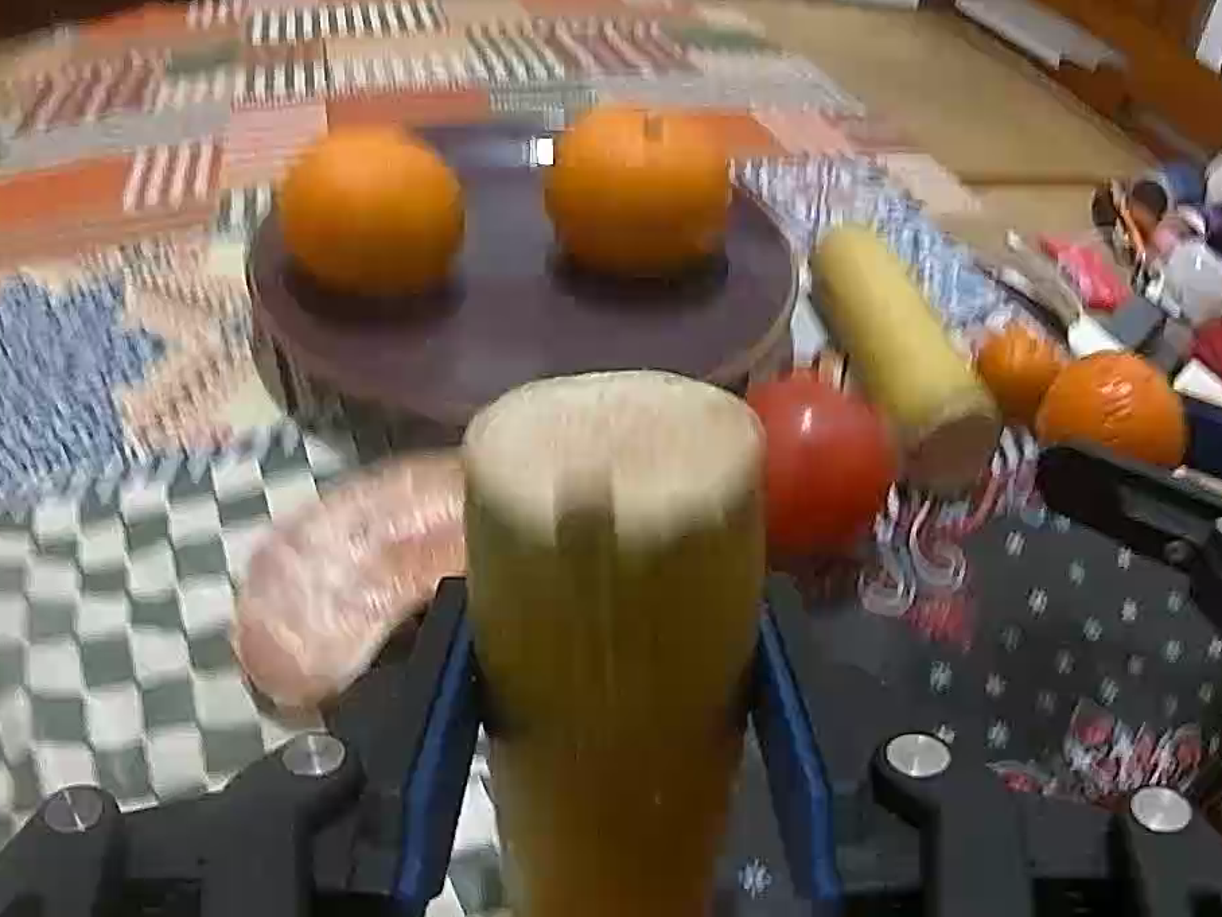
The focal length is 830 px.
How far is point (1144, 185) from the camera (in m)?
0.918
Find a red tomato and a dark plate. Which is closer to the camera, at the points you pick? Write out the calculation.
Red tomato: pixel (831, 453), depth ≈ 20.1 cm
Dark plate: pixel (517, 314), depth ≈ 28.2 cm
Comparison: 20.1 < 28.2
Closer: red tomato
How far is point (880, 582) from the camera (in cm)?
22.1
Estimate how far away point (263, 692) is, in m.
0.164
